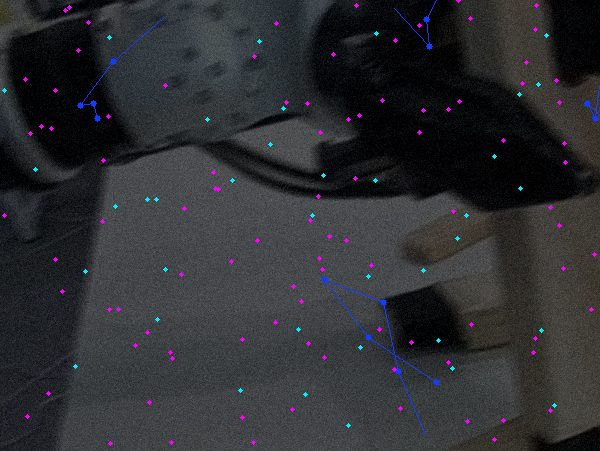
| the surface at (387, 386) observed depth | 270mm |
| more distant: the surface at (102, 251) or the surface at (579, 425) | the surface at (102, 251) |
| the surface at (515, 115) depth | 162mm |
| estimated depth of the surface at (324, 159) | 233mm |
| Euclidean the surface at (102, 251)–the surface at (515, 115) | 379mm |
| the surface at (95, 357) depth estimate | 347mm |
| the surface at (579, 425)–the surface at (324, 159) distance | 118mm |
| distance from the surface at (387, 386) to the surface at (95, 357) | 164mm |
